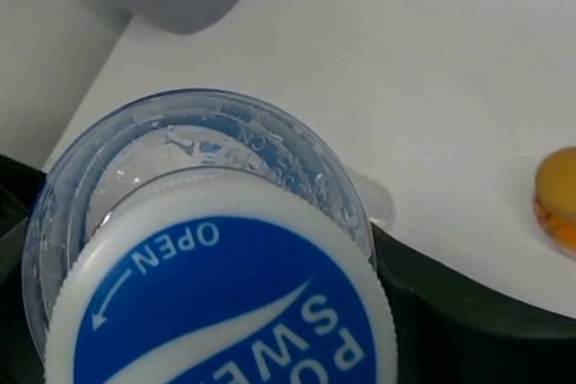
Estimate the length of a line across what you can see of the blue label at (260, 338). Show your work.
Physical span: about 3.4 cm
Edge pixels: (78, 338), (372, 338)
Span in pixels = 372 - 78 = 294 px
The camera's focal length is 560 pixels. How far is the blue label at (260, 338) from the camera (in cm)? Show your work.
Distance = focal length * physical span / span in pixels = 560 * 3.4 / 294 = 6.5 cm
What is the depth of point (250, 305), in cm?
6.3
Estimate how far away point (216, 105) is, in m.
0.098
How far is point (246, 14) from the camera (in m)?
0.693
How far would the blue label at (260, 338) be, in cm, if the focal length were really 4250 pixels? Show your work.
Distance = focal length * physical span / span in pixels = 4250 * 3.4 / 294 = 49.1 cm
